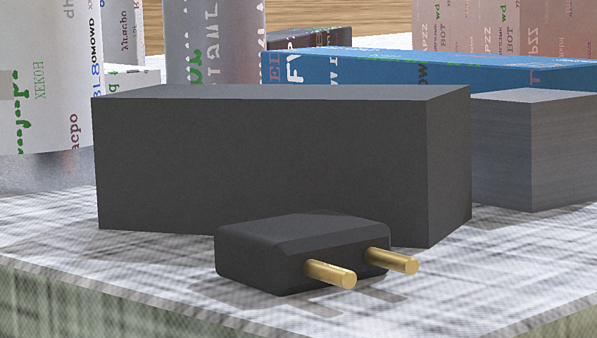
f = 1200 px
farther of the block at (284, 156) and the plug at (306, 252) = The block
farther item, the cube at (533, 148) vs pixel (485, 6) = Pixel (485, 6)
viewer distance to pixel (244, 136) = 0.356 meters
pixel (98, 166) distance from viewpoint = 0.379 meters
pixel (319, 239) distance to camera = 0.297 meters
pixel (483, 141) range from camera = 0.395 meters
